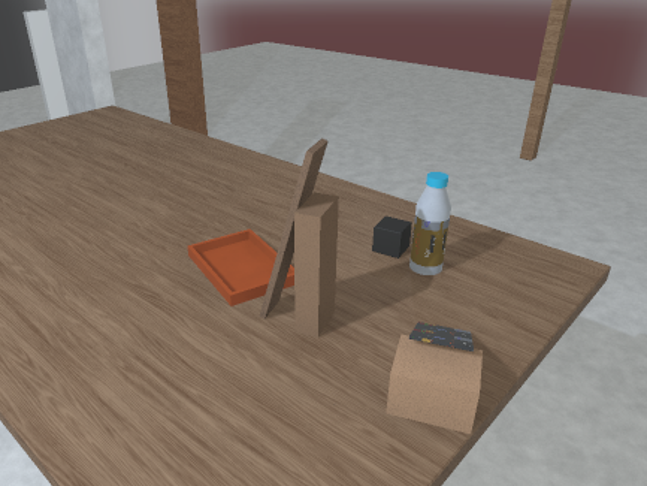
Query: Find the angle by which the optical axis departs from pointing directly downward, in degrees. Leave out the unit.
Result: 61
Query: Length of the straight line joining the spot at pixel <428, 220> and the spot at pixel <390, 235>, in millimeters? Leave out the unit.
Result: 87
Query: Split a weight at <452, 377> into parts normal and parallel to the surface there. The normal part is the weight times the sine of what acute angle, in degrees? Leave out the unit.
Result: 90
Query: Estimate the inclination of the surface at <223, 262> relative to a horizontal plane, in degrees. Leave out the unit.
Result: 0
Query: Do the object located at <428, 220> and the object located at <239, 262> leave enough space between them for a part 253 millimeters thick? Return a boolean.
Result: false
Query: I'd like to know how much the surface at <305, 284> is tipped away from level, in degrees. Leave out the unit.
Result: 90
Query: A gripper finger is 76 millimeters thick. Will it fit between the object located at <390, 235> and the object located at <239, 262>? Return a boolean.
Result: true
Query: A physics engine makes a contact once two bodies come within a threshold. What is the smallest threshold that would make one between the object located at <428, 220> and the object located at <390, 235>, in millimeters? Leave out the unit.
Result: 20
